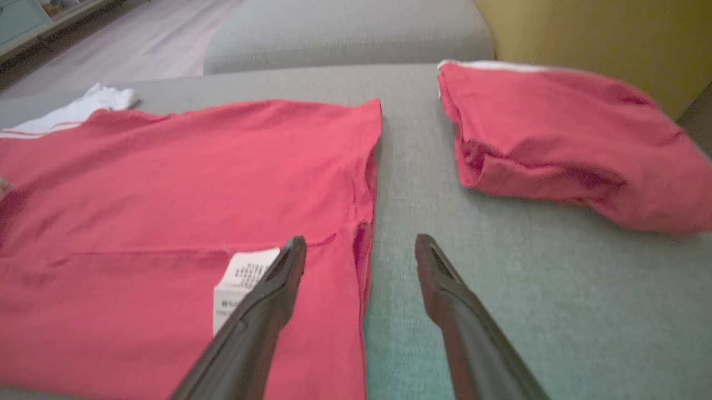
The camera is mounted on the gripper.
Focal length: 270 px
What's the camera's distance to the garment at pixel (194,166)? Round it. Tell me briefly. From the lens, the garment at pixel (194,166) is about 21 cm away.
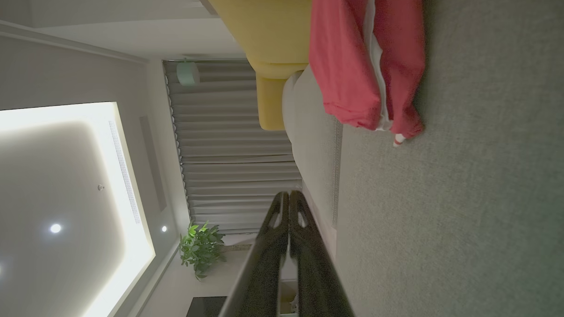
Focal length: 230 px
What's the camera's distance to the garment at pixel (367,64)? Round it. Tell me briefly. From the lens, the garment at pixel (367,64) is about 18 cm away.
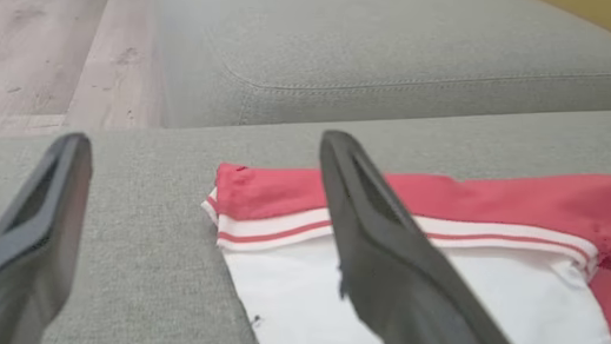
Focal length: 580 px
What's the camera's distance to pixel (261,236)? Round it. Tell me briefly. From the lens, pixel (261,236) is about 27 cm away.
